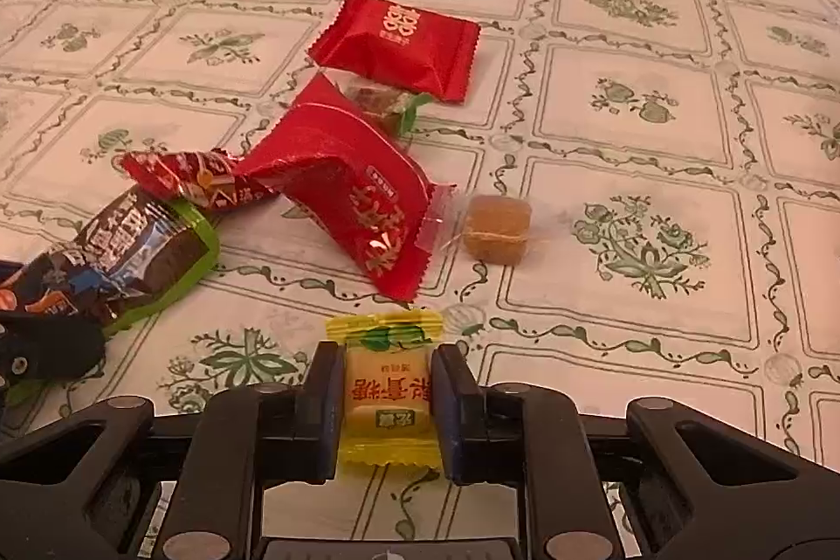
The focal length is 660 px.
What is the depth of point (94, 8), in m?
0.363
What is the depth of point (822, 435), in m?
0.146
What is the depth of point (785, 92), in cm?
27.0
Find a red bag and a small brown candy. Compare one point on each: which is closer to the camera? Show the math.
Red bag: pixel (420, 50), depth ≈ 27.1 cm
Small brown candy: pixel (498, 224), depth ≈ 20.2 cm
Comparison: 20.2 < 27.1
Closer to the camera: small brown candy
